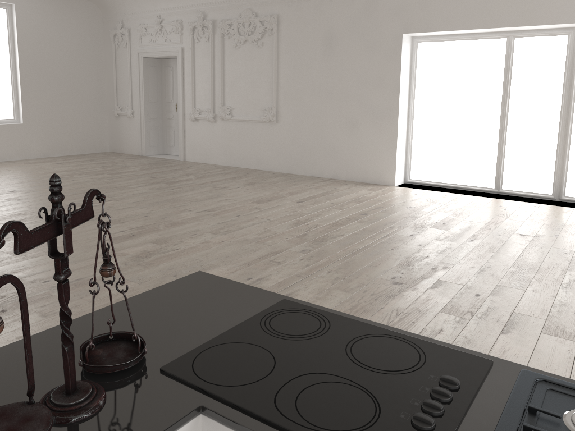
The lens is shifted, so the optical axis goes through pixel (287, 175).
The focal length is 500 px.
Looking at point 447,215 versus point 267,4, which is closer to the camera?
point 447,215

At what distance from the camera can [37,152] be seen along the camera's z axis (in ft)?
38.3

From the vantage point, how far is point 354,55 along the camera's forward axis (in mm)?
8856

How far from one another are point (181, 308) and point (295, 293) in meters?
2.48

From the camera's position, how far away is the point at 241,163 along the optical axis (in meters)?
10.7

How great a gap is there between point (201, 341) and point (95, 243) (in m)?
4.19

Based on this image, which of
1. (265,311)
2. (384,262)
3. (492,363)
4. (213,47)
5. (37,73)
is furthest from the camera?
(37,73)

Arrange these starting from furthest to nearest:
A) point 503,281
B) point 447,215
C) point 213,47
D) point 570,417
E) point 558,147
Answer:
point 213,47
point 558,147
point 447,215
point 503,281
point 570,417

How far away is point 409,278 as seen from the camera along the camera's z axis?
168 inches

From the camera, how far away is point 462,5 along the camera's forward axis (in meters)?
7.71

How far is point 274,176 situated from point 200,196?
2.27 meters

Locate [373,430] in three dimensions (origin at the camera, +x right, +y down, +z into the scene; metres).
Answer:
(0.16, 0.49, 0.95)

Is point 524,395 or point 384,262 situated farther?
point 384,262

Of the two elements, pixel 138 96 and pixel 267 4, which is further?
pixel 138 96

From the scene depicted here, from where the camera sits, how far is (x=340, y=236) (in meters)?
5.50

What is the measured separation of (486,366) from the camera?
1.19 metres

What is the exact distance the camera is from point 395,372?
1.15 metres

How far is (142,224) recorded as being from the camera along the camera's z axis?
5868 millimetres

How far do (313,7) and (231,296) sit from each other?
331 inches

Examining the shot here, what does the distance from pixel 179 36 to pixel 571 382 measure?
11144 millimetres

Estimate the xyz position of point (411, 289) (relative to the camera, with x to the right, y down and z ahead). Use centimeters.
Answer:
(100, 92, 400)

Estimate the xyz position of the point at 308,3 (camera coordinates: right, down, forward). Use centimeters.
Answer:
(39, -322, 926)

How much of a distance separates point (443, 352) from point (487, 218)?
223 inches
